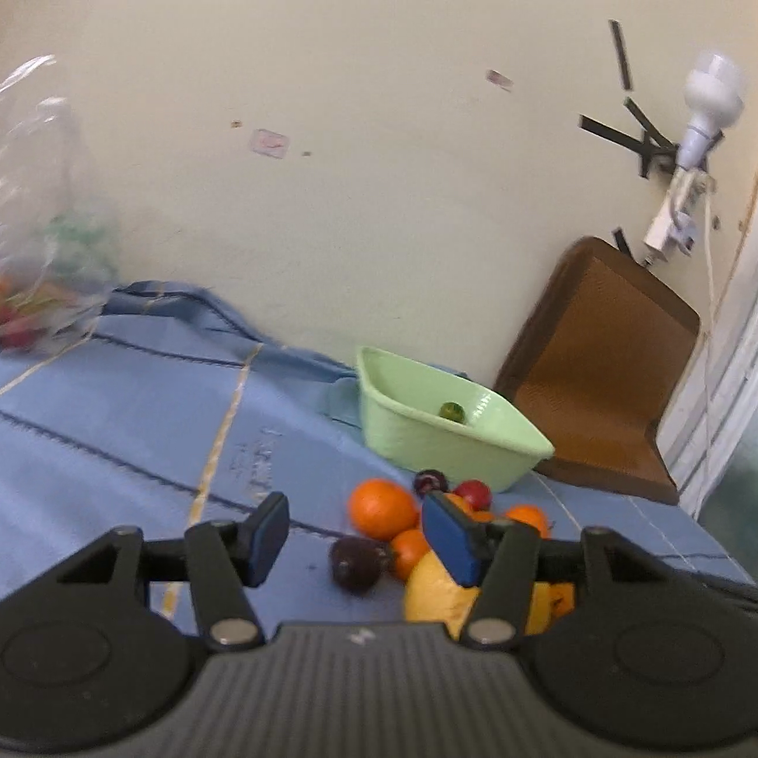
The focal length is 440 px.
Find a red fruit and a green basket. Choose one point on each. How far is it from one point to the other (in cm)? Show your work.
Red fruit: pixel (478, 488), depth ≈ 29.9 cm
Green basket: pixel (498, 443), depth ≈ 31.9 cm
Gap in the image plane ≈ 3.6 cm
Depth gap = 31.9 − 29.9 = 2.0 cm
Total distance = √(gap in the image plane² + depth gap²) = √(3.6² + 2.0²) = 4.1 cm
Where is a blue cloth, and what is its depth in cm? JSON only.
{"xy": [103, 438], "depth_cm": 22.9}
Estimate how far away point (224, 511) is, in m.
0.223
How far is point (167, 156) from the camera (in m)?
0.352
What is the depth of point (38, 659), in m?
0.043
